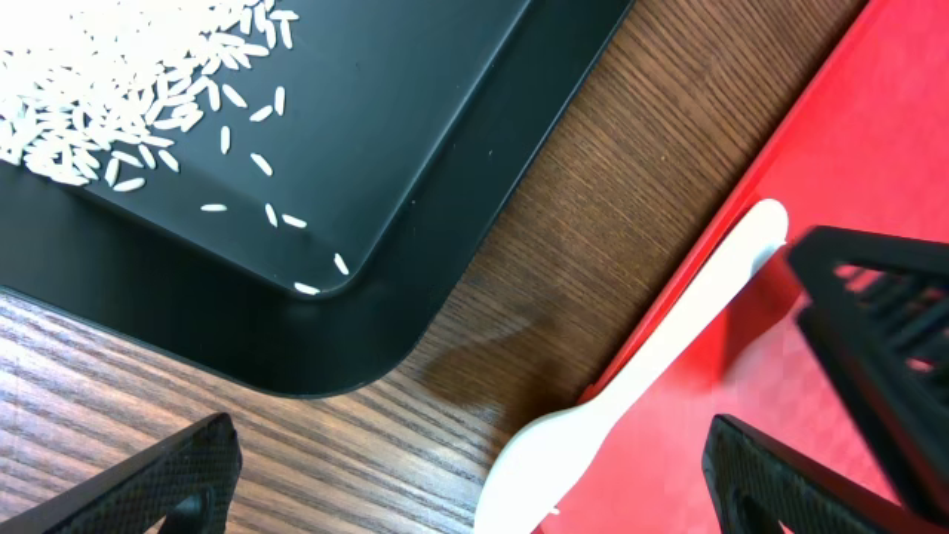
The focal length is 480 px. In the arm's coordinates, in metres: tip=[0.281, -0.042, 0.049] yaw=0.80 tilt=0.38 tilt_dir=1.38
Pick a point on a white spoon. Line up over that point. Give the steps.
White spoon: at (544, 459)
Spot straight below the gripper: (410, 327)
Offset right in the picture: about 0.036 m
Offset up in the picture: about -0.037 m
Picture right, in the arm's axes = (cos(yaw), sin(yaw)) = (cos(0.80), sin(0.80)) = (0.697, 0.717)
Picture up, in the arm's axes = (-sin(yaw), cos(yaw)) = (-0.717, 0.697)
Move = offset right * picture right + offset up * picture up = 0.036 * (0.697, 0.717) + (-0.037) * (-0.717, 0.697) = (0.052, 0.000) m
Goal = tip + move = (0.281, -0.042) + (0.052, 0.000) = (0.333, -0.042) m
Length of the move = sqrt(0.052^2 + 0.000^2) = 0.052 m
Lined up to begin with (within 0.02 m)? 0.052 >= 0.02, so no
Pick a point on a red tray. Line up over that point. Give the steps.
Red tray: at (851, 163)
Spot straight below the gripper: (410, 327)
Offset right in the picture: about 0.178 m
Offset up in the picture: about 0.051 m
Picture right, in the arm's axes = (cos(yaw), sin(yaw)) = (cos(0.80), sin(0.80)) = (0.697, 0.717)
Picture up, in the arm's axes = (-sin(yaw), cos(yaw)) = (-0.717, 0.697)
Move = offset right * picture right + offset up * picture up = 0.178 * (0.697, 0.717) + 0.051 * (-0.717, 0.697) = (0.087, 0.163) m
Goal = tip + move = (0.281, -0.042) + (0.087, 0.163) = (0.368, 0.121) m
Length of the move = sqrt(0.087^2 + 0.163^2) = 0.185 m
Lined up to begin with (within 0.02 m)? 0.185 >= 0.02, so no
